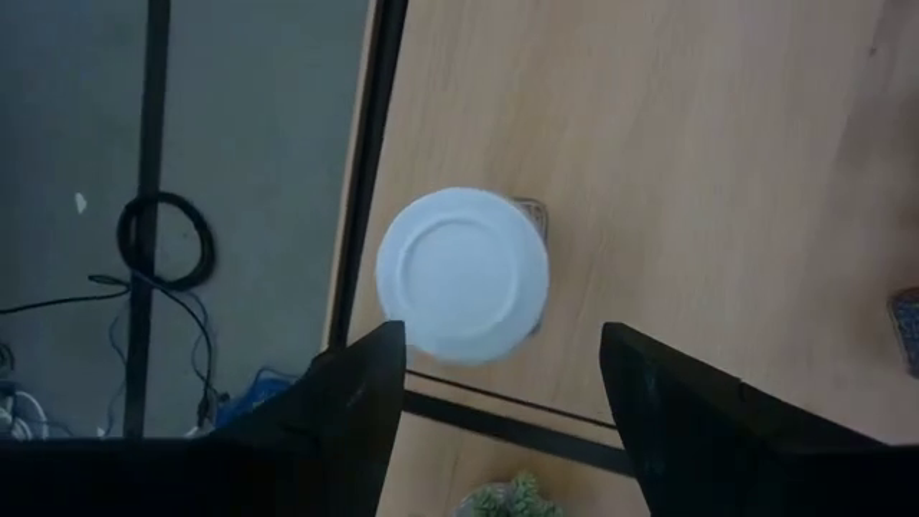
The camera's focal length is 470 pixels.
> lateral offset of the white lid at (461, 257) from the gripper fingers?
Around 1.1 cm left.
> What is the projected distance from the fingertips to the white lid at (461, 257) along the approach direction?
I'd say 1.5 cm.
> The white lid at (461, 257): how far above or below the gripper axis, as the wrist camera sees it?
Jog 1.6 cm up.
